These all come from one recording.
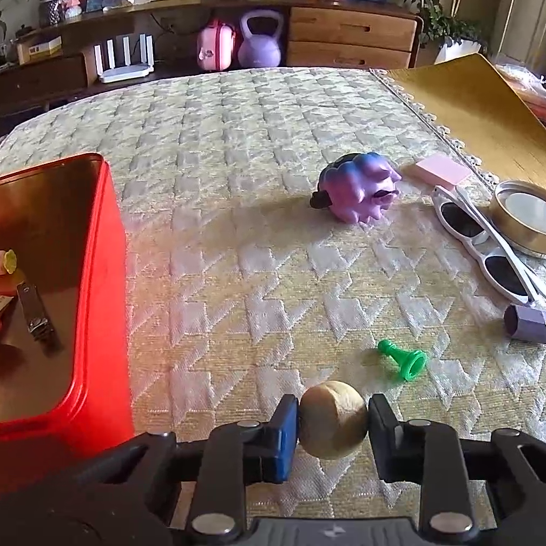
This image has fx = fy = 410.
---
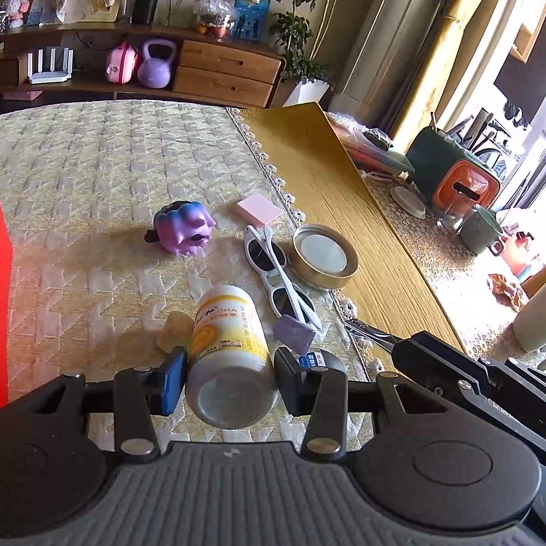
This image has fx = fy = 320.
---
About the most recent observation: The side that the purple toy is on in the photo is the left.
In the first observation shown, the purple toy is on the right.
